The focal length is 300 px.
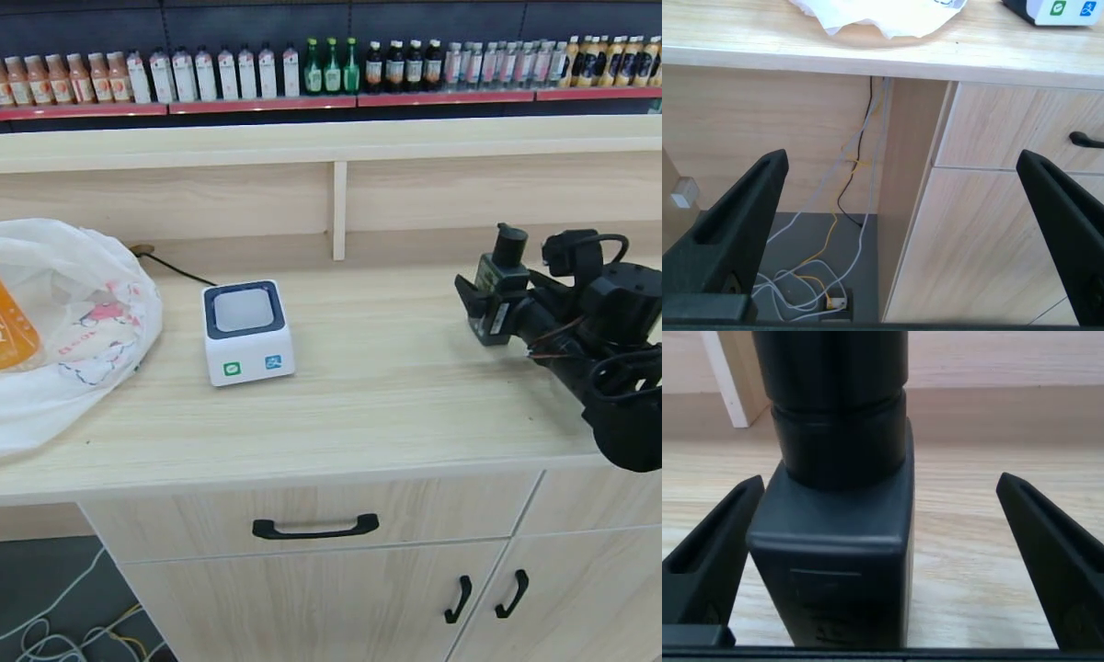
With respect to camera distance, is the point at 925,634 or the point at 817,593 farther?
the point at 925,634

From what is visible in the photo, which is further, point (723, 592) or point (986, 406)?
point (986, 406)

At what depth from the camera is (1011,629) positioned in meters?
0.142

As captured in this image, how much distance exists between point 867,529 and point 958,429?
0.237 m

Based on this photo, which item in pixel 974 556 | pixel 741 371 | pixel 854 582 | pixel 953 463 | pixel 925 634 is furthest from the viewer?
pixel 741 371

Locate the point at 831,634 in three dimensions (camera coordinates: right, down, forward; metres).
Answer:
(-0.014, 0.037, 0.080)

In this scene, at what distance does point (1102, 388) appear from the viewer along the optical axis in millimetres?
322

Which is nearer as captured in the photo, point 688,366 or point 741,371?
point 741,371

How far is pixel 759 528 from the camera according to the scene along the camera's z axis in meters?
0.062

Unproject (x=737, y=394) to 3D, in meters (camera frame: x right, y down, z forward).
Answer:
(-0.149, -0.104, 0.295)

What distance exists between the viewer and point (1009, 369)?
326mm

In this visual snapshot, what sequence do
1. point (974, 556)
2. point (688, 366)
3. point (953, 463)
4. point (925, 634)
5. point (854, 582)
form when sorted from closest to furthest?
point (854, 582) < point (925, 634) < point (974, 556) < point (953, 463) < point (688, 366)

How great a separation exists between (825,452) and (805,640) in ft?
0.182

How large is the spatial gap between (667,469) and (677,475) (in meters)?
0.018

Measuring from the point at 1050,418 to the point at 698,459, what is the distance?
0.323 metres

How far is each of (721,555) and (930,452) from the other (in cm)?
19.7

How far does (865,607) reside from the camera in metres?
0.070

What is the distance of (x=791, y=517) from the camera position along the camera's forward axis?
0.208 ft

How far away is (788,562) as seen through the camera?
6.1cm

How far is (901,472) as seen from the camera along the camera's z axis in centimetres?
7.4

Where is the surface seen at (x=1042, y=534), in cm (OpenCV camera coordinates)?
(4.9, 1.2, 9.6)

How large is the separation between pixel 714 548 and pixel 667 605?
0.020 m

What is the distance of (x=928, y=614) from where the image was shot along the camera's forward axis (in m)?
0.147
